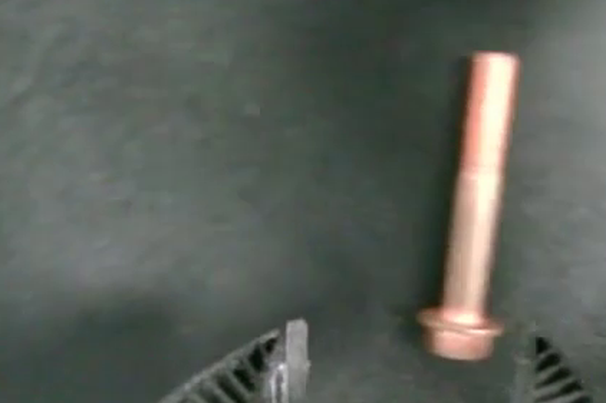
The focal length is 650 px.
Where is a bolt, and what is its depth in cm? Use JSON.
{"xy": [474, 198], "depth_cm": 16.1}
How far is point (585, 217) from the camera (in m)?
0.166
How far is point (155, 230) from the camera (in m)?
0.177
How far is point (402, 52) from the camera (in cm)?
16.1
